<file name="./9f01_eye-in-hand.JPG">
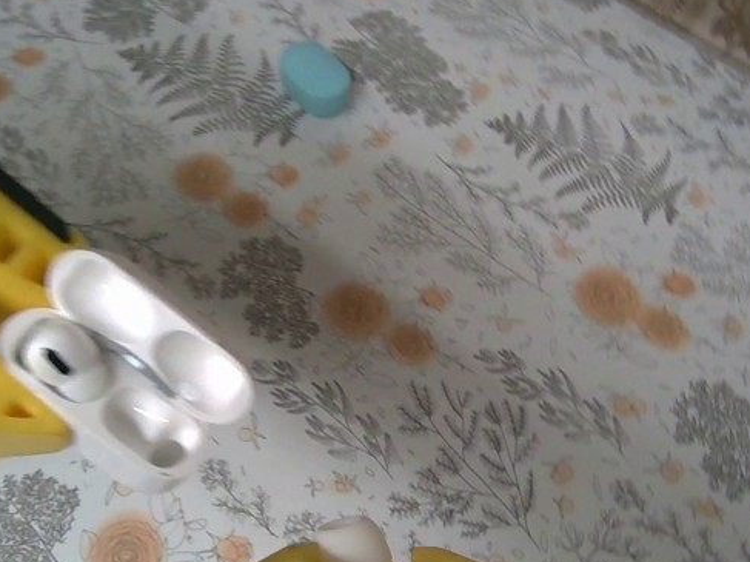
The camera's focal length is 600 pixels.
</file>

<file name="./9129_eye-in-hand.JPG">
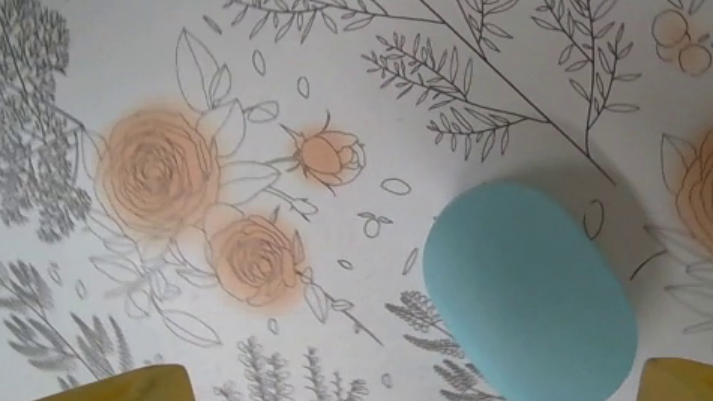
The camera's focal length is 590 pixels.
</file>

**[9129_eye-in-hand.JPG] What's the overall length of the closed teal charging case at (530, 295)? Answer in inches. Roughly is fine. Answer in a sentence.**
Measured end to end, the closed teal charging case at (530, 295) is approximately 2 inches.

